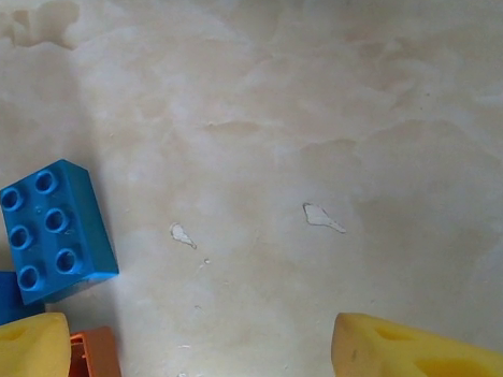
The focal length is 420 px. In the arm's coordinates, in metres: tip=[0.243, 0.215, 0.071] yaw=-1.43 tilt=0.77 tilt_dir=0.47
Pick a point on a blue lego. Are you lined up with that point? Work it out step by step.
Blue lego: pixel (59, 243)
Going straight down, the gripper lands at: (252, 318)
Offset right in the picture ~ -0.067 m
Offset up in the picture ~ 0.027 m
Picture right, in the arm's axes = (cos(yaw), sin(yaw)) = (cos(-1.43), sin(-1.43)) = (0.140, -0.990)
Picture up, in the arm's axes = (-sin(yaw), cos(yaw)) = (0.990, 0.140)
Move = offset right * picture right + offset up * picture up = -0.067 * (0.140, -0.990) + 0.027 * (0.990, 0.140) = (0.017, 0.070) m
New position = tip + move = (0.243, 0.215) + (0.017, 0.070) = (0.260, 0.285) m
Distance to move = sqrt(0.017**2 + 0.070**2) = 0.072 m
Lined up (within 0.02 m)? 0.072 >= 0.02, so no
